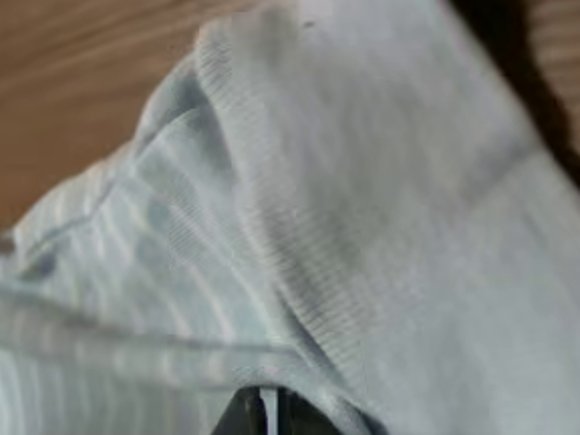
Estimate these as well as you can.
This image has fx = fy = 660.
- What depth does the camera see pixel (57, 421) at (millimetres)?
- 148mm.
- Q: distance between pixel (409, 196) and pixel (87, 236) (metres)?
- 0.076m.
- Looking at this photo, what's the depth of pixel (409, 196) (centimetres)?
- 7.9cm.
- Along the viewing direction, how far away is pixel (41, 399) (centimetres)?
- 15.1cm.
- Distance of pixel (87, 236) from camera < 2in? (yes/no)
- No.
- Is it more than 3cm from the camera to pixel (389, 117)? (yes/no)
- Yes.
